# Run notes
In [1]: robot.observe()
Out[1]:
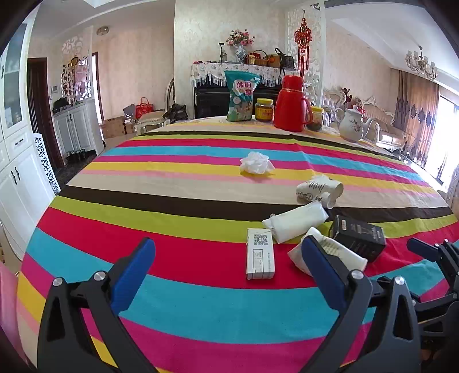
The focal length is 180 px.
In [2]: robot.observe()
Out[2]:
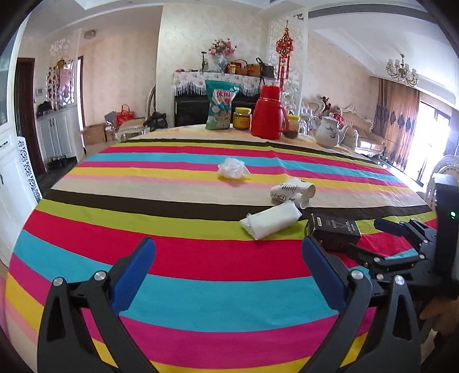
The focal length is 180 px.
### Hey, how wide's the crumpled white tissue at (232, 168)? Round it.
0.05 m.

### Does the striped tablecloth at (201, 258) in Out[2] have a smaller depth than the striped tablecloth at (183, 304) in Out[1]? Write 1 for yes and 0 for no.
0

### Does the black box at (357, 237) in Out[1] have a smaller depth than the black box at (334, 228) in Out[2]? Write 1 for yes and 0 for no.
1

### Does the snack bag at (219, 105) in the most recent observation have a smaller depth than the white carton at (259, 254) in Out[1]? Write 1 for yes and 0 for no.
0

